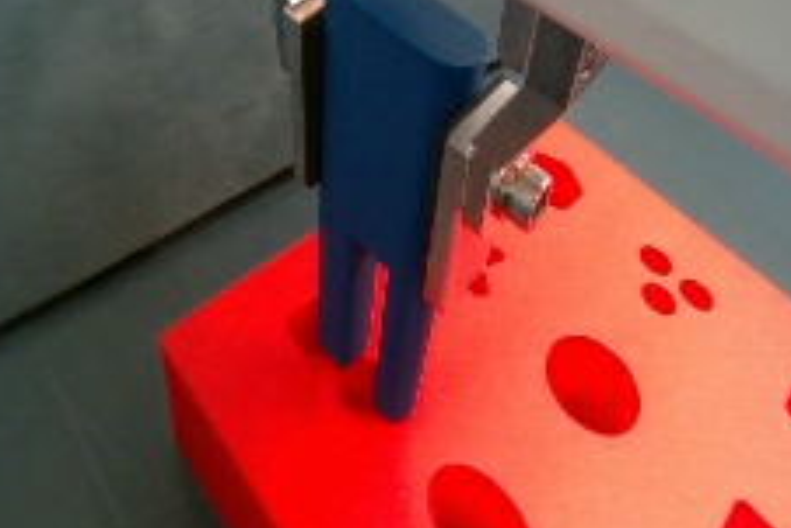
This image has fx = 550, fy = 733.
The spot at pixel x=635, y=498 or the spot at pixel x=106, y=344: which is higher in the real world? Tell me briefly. The spot at pixel x=635, y=498 is higher.
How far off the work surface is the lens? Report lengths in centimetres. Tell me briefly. The camera is at 20.0 centimetres.
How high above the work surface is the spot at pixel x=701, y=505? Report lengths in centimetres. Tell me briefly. It's 5.0 centimetres up.
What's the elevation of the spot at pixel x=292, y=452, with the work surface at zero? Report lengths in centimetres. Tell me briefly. It's 4.9 centimetres up.
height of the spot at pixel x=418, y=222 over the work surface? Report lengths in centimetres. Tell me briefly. Its height is 11.4 centimetres.
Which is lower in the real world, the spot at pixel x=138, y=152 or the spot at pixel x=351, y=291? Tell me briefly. The spot at pixel x=138, y=152 is lower.
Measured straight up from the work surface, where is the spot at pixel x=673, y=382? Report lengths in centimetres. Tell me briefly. Its height is 5.0 centimetres.
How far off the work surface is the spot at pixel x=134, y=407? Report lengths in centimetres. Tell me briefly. It's 0.0 centimetres up.
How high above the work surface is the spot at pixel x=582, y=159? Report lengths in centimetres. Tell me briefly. Its height is 5.1 centimetres.
